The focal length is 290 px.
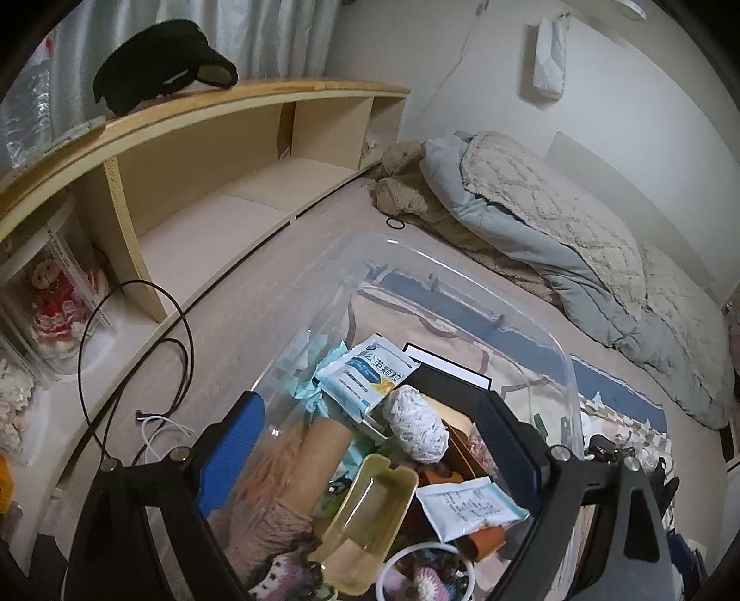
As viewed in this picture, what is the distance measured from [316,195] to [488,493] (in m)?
0.678

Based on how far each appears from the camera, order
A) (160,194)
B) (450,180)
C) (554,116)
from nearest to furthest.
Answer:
1. (160,194)
2. (450,180)
3. (554,116)

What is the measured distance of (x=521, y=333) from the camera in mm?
278

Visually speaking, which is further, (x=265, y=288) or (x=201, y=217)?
(x=201, y=217)

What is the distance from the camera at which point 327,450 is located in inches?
9.10

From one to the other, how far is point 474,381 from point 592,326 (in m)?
0.573

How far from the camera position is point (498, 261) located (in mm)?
666

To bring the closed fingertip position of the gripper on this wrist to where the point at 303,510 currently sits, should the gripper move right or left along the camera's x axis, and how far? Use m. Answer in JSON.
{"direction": "left", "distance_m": 0.053}

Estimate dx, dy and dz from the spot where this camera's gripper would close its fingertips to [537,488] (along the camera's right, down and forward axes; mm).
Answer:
(49, 15, -71)

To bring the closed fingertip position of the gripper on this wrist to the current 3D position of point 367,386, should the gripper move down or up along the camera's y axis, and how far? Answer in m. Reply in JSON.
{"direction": "down", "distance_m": 0.035}

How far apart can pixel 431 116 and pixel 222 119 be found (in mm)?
753

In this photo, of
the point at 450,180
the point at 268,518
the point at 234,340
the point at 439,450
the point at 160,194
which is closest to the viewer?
the point at 268,518

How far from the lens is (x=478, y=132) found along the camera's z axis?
75.4 centimetres

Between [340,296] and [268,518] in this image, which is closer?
[268,518]

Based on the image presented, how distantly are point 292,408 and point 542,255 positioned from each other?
64.5 cm

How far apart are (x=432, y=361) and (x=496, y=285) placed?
1.381ft

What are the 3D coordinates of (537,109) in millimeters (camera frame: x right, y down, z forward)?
(609, -738, 671)

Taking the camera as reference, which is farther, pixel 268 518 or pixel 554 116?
pixel 554 116

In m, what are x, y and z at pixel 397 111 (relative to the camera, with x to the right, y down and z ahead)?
(0.118, -0.791, 0.881)

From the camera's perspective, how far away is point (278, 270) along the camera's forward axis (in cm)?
49.4

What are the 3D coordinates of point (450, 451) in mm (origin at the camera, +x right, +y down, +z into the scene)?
(85, 139, 258)

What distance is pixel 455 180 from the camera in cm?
58.6

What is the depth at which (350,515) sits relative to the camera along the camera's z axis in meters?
0.195

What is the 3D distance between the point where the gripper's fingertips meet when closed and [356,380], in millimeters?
150

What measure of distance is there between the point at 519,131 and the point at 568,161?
0.221m

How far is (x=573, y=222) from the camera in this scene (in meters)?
0.579

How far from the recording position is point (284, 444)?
0.215m
